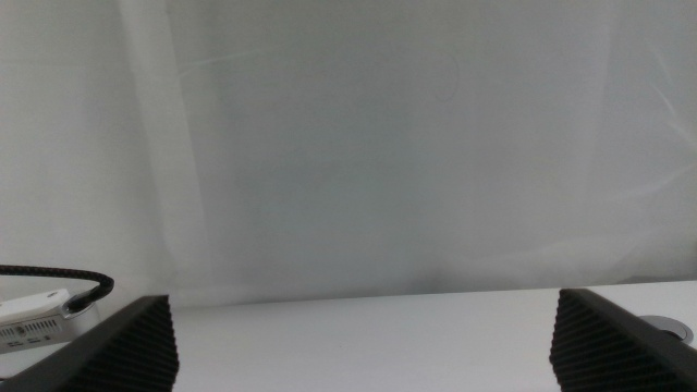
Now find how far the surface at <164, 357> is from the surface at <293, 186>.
about 491 mm
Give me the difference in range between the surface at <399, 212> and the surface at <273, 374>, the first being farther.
about 109 mm
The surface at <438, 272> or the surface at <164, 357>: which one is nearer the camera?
the surface at <164, 357>
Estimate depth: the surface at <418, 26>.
about 538 mm
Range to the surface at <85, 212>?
about 630 mm
